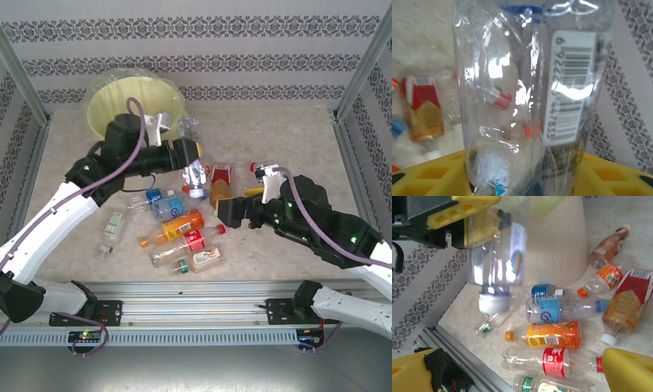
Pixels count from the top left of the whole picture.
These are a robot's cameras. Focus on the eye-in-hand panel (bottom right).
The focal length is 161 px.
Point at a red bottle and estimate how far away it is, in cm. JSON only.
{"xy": [555, 361], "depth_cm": 33.7}
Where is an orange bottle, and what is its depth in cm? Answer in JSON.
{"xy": [555, 335], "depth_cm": 37.0}
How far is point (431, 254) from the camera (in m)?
0.680
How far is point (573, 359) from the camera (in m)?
0.380
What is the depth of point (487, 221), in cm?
16.2
